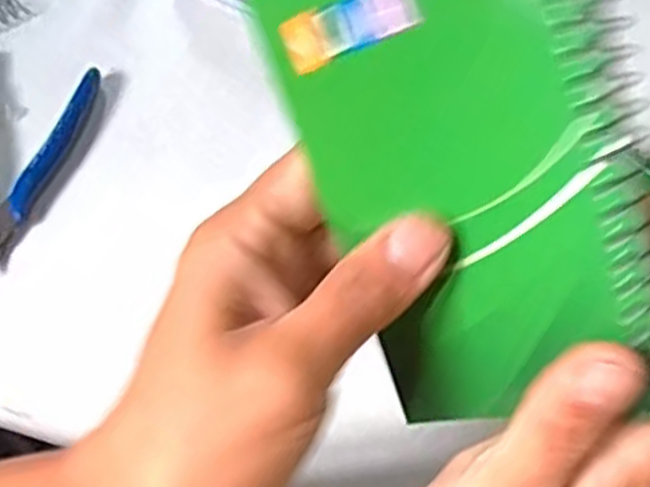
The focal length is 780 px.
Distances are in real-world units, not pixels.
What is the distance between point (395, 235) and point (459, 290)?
2.5 centimetres

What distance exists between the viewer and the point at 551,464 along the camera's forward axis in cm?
18.7

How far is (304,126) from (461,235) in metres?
0.050

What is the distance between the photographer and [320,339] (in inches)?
7.59

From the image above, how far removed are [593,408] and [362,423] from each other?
6.74 inches

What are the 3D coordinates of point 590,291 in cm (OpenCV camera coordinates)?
(6.7, 1.2, 19.2)

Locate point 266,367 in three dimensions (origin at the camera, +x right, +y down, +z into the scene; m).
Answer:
(-0.014, 0.031, 0.191)

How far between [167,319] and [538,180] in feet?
0.333

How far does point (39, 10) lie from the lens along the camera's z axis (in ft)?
1.484

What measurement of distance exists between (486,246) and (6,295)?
0.271m

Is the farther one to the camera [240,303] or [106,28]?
[106,28]

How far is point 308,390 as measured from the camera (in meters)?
0.191

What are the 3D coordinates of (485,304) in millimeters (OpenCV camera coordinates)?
(44, 17, 209)

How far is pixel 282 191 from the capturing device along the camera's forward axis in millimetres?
210

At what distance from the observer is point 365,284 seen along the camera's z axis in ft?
0.648

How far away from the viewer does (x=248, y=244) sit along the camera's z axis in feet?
0.664

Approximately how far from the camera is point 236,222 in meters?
0.206

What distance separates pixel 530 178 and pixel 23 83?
322mm

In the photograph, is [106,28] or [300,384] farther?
[106,28]

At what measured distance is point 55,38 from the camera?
440 millimetres
